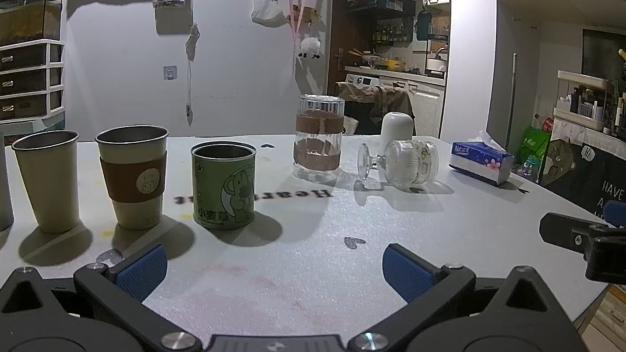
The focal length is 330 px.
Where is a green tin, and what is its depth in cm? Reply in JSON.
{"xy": [223, 165], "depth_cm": 33.2}
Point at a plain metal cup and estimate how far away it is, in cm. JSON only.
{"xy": [45, 155], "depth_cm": 27.3}
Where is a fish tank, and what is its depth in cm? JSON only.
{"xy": [23, 17], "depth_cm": 82.5}
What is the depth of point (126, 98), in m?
1.20
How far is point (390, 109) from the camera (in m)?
1.46
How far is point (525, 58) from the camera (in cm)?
152.2
